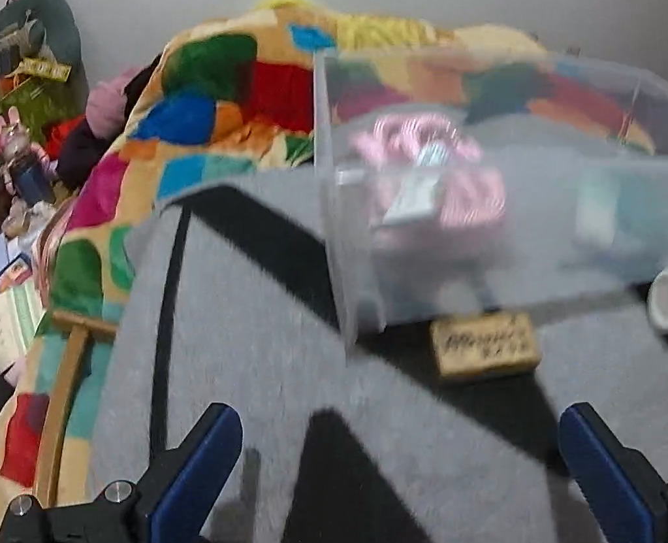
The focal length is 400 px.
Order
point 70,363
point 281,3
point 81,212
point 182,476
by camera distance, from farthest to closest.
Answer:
point 281,3, point 81,212, point 70,363, point 182,476

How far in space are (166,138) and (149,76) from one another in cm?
29.7

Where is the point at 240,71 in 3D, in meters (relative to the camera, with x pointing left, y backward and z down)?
(0.157, -0.568, -0.313)

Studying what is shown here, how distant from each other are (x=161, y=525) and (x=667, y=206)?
7.82 inches

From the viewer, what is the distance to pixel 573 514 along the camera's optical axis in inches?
3.77

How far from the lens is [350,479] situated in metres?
0.119

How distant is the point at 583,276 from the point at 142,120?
65.8 centimetres

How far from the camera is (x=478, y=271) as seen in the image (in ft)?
0.470

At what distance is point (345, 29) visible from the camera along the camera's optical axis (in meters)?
0.681

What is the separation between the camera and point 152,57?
1.386 metres

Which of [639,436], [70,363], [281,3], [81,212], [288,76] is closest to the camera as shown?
[639,436]

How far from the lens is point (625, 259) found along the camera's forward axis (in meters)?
0.146

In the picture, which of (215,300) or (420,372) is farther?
(215,300)

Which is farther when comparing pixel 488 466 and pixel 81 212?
pixel 81 212

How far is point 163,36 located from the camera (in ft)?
4.373

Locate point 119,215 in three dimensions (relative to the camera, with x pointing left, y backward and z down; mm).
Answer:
(262, -433, -70)

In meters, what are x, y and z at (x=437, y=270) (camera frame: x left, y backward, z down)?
(-0.037, -0.141, 0.000)

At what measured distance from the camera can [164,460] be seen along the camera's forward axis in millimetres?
82

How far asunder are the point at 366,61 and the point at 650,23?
222.6cm

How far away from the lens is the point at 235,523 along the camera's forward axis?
0.111 metres

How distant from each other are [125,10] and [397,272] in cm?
174.5

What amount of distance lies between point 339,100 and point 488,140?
0.109 m

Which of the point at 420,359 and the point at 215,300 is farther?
the point at 215,300
